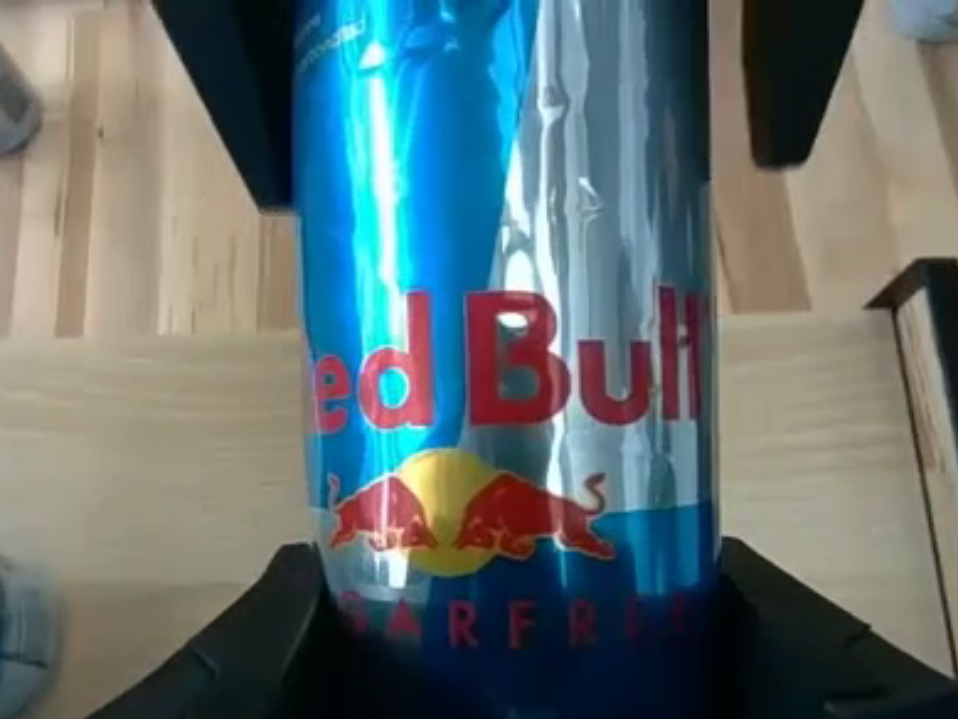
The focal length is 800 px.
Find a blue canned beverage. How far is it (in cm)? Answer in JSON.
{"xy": [506, 139], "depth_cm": 7.8}
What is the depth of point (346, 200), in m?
0.085
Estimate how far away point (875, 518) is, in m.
0.250
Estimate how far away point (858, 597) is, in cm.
24.4
